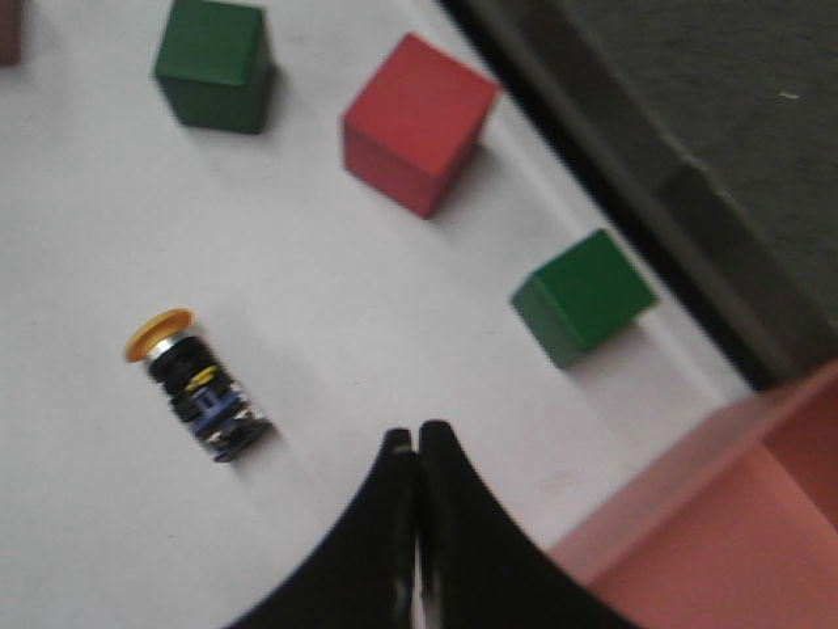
Question: If the green cube at pixel 589,291 were knocked straight sideways toward the closer of the photo's left and right edges, which edge would it head for, left or right?
Answer: Right.

Question: To guard the pink cube at pixel 414,123 against a sideways collision with the green cube at pixel 589,291, on which side of the pink cube at pixel 414,123 should a bumper go, right or left?
Answer: Right.

